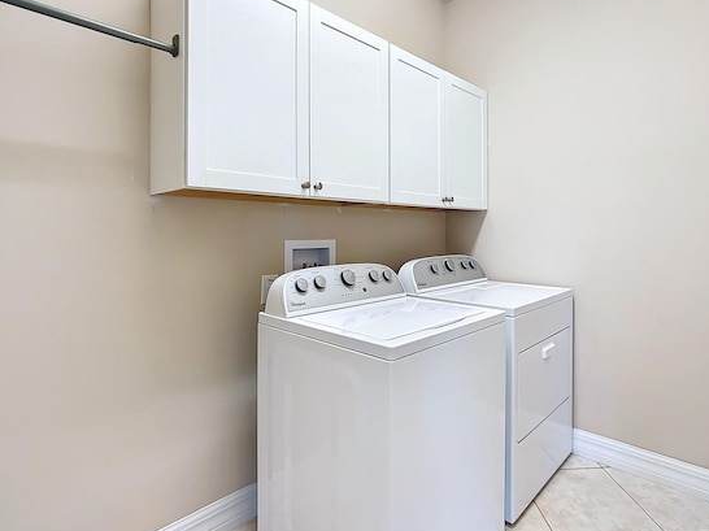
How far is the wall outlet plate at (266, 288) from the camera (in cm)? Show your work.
Edge pixels: (276, 274), (261, 305)
True span ≈ 13.7 cm
Span in the image = √((276 - 261)² + (305 - 274)²) = 34 px
Focal length ≈ 420 px
Depth = focal length · true span / span in the image = 420 · 13.7 / 34 = 169.2 cm
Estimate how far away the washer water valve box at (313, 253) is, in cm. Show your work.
Edge pixels: (283, 256), (335, 254)
True span ≈ 23.3 cm
Span in the image = √((335 - 283)² + (256 - 254)²) = 52 px
Depth = focal length · true span / span in the image = 420 · 23.3 / 52 = 188.2 cm
